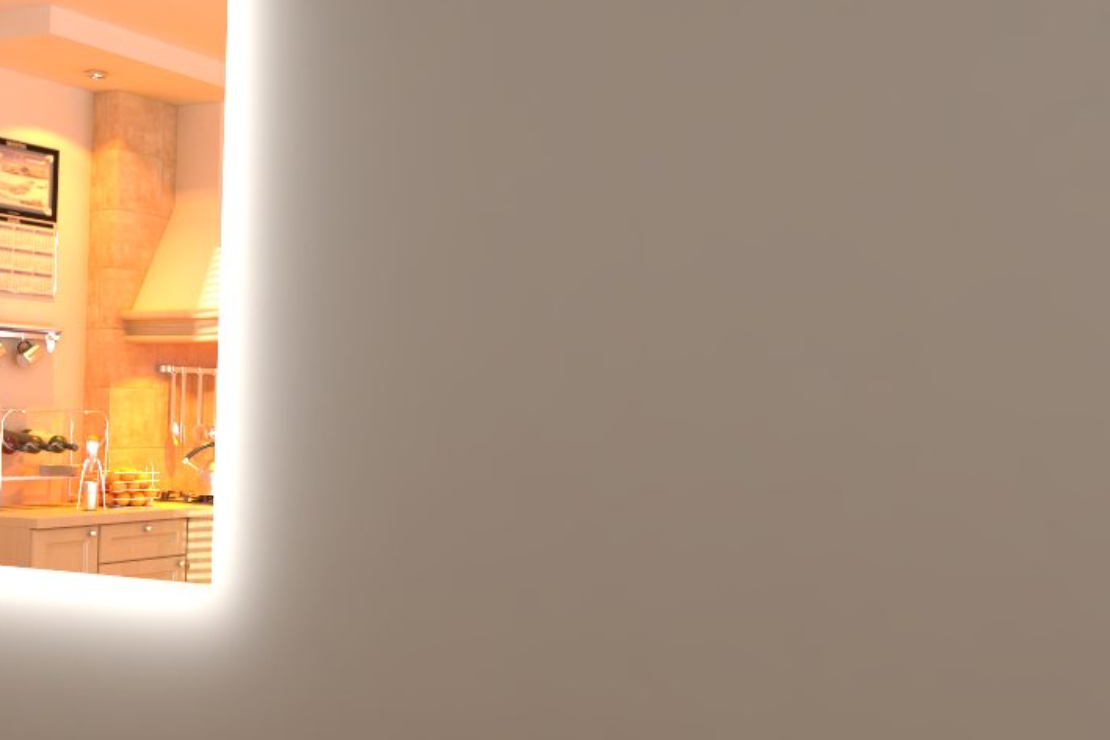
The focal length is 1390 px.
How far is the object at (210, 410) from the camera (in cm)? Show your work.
Opposite edges: (209, 372), (209, 441)
Real span ≈ 31.2 cm
Apparent span = 441 - 372 = 69 px
Depth = focal length × real span / apparent span = 1390 × 31.2 / 69 = 628.5 cm
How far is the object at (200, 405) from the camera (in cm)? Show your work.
Opposite edges: (203, 370), (199, 443)
Real span ≈ 32.7 cm
Apparent span = √((203 - 199)² + (443 - 370)²) = 73 px
Depth = focal length × real span / apparent span = 1390 × 32.7 / 73 = 622.6 cm
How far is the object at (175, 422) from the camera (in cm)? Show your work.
Opposite edges: (174, 366), (174, 442)
Real span ≈ 32.9 cm
Apparent span = 442 - 366 = 76 px
Depth = focal length × real span / apparent span = 1390 × 32.9 / 76 = 601.7 cm
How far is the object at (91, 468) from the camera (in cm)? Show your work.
Opposite edges: (94, 437), (87, 510)
Real span ≈ 27.9 cm
Apparent span = √((94 - 87)² + (510 - 437)²) = 73 px
Depth = focal length × real span / apparent span = 1390 × 27.9 / 73 = 531.2 cm
